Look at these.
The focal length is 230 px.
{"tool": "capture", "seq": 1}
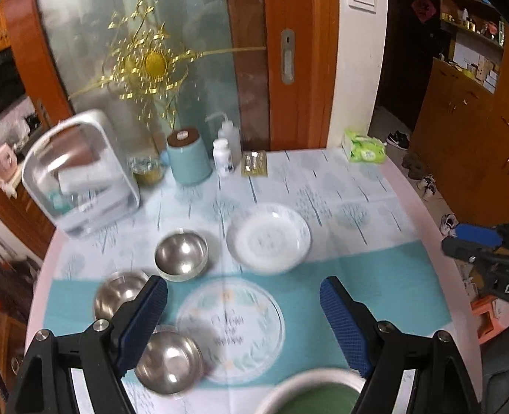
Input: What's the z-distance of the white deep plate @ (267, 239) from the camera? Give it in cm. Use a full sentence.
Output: From where the picture was taken, the white deep plate @ (267, 239) is about 50.0 centimetres away.
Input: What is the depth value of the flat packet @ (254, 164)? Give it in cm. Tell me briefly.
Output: The camera depth at the flat packet @ (254, 164) is 66.5 centimetres.
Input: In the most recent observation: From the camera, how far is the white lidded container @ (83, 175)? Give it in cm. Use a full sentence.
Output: From where the picture was taken, the white lidded container @ (83, 175) is about 43.8 centimetres away.
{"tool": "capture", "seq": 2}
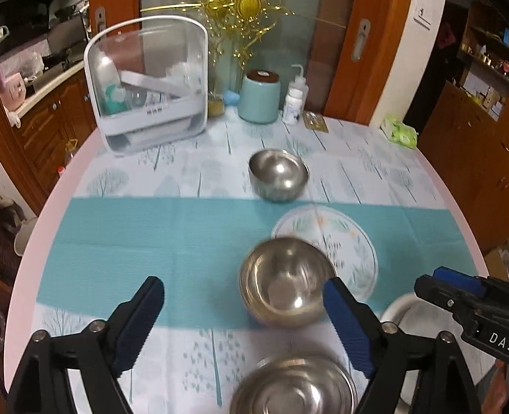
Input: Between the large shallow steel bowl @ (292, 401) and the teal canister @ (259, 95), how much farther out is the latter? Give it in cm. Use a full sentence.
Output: The depth of the teal canister @ (259, 95) exceeds that of the large shallow steel bowl @ (292, 401) by 33.3 centimetres.
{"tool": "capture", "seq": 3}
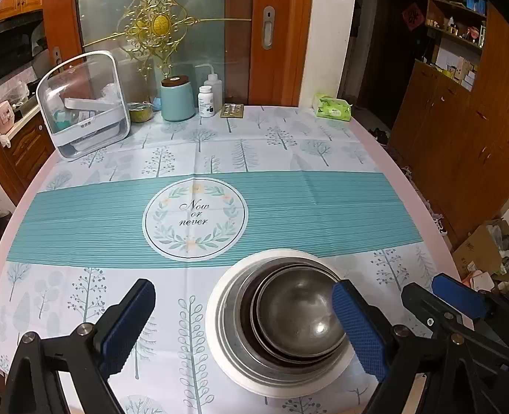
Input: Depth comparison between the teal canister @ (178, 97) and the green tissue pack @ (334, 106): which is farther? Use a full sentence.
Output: Between the teal canister @ (178, 97) and the green tissue pack @ (334, 106), the object deeper in the scene is the green tissue pack.
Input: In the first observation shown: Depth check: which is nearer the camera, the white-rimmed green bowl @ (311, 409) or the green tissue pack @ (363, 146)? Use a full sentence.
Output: Weighing the white-rimmed green bowl @ (311, 409) against the green tissue pack @ (363, 146) for camera distance, the nearer is the white-rimmed green bowl.
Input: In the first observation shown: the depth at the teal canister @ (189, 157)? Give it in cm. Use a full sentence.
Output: The z-distance from the camera to the teal canister @ (189, 157) is 56.1 centimetres.
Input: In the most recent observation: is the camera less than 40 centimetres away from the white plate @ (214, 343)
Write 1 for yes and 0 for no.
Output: 1
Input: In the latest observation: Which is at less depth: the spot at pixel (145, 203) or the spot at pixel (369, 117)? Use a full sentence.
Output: Of the spot at pixel (145, 203) and the spot at pixel (369, 117), nearest the camera position is the spot at pixel (145, 203).
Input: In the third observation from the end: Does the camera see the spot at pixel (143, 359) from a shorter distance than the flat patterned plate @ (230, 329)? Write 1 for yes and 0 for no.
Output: 1
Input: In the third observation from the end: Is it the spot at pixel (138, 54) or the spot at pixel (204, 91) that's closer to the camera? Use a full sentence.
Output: Between the spot at pixel (138, 54) and the spot at pixel (204, 91), the lens is nearest to the spot at pixel (138, 54).
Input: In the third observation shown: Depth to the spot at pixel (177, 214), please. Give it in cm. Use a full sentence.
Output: In camera coordinates, the spot at pixel (177, 214) has a depth of 42.2 centimetres.
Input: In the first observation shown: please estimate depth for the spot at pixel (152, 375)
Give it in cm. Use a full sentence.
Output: The spot at pixel (152, 375) has a depth from the camera of 27.1 centimetres.
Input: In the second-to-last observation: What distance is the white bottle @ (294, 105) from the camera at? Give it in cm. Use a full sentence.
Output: The white bottle @ (294, 105) appears at a camera distance of 58.1 centimetres.
